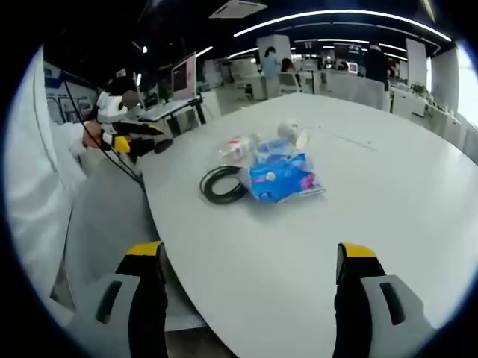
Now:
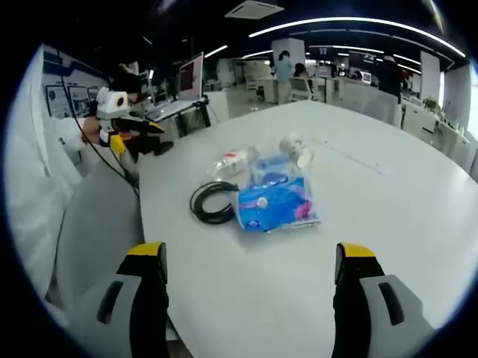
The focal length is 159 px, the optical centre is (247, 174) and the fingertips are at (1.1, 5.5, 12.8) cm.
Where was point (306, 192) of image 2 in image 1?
[308, 166]
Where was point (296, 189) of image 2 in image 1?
[299, 164]
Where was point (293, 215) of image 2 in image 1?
[300, 186]
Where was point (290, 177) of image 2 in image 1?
[292, 155]
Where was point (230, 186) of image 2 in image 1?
[236, 169]
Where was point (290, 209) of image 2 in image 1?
[296, 181]
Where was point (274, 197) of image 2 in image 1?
[280, 171]
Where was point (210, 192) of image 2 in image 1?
[217, 177]
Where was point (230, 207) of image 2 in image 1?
[240, 186]
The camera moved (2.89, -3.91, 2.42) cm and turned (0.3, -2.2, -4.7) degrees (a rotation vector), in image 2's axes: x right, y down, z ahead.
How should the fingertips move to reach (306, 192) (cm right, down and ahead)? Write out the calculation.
In image 1: (308, 166)
Lens distortion: too large to triangulate
Estimated depth ≈ 28.4 cm
Right of the camera ≈ 11.2 cm
Down from the camera ≈ 3.5 cm
Offset = (right, down, depth) − fingertips = (11.2, 3.5, 28.4) − (1.1, 5.5, 12.8) = (10.1, -2.0, 15.6) cm
If I closed now, would that point be between the fingertips? no
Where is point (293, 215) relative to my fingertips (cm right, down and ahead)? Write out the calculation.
In image 1: (300, 186)
Lens distortion: too large to triangulate
Estimated depth ≈ 25.7 cm
Right of the camera ≈ 8.0 cm
Down from the camera ≈ 7.1 cm
Offset = (right, down, depth) − fingertips = (8.0, 7.1, 25.7) − (1.1, 5.5, 12.8) = (6.9, 1.6, 12.9) cm
If I closed now, would that point be between the fingertips? no
